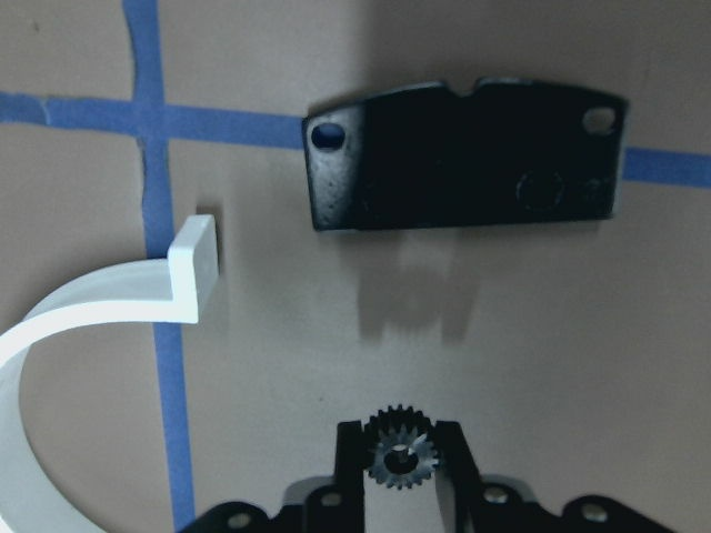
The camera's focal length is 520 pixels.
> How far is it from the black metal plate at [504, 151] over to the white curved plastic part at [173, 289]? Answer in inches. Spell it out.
Four inches
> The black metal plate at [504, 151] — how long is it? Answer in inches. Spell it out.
Three inches
